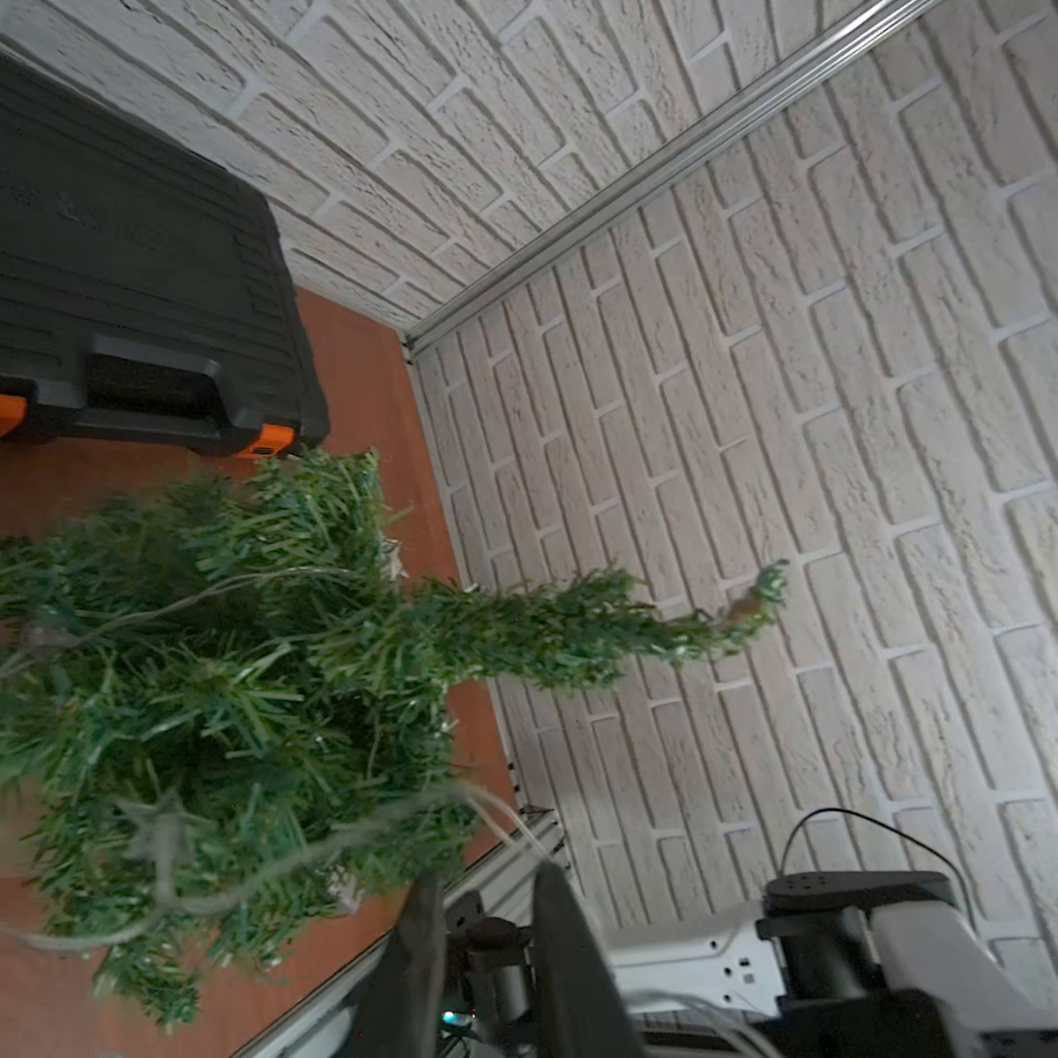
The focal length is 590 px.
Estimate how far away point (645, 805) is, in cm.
79.1
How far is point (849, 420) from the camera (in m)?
0.665
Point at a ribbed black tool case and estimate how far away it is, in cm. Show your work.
Location: (40, 273)
Endpoints: (23, 437), (46, 80)
Apparent span = sqrt((46 - 23)**2 + (437 - 80)**2) = 358 px
Actual span ~ 27.4 cm
Depth = focal length * actual span / apparent span = 590 * 27.4 / 358 = 45.2 cm
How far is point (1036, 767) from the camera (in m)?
0.579
